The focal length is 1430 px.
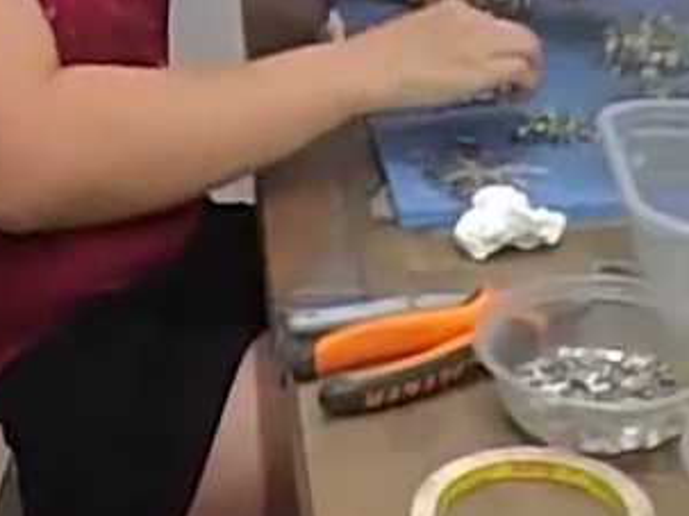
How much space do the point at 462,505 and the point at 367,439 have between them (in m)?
0.070

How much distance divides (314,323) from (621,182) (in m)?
0.204

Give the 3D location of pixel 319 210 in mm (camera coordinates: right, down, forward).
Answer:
(-13, -27, 844)

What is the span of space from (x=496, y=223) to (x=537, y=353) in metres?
0.125

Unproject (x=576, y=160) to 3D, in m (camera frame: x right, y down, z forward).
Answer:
(0.142, -0.061, 0.881)

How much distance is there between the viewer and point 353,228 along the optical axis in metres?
0.822

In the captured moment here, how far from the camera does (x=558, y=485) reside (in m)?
0.596

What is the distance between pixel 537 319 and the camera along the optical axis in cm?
68.8

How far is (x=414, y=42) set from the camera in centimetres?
84.8

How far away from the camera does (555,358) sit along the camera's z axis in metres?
0.662

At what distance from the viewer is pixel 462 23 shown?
0.823m

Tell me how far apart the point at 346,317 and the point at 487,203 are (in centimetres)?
13.4

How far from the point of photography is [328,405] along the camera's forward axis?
2.149 feet

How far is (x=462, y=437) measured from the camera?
0.629 m

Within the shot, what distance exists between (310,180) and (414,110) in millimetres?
77

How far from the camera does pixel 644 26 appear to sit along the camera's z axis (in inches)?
40.29

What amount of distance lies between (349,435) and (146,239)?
35.1cm

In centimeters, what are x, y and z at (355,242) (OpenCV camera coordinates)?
(0.7, -0.9, 80.9)
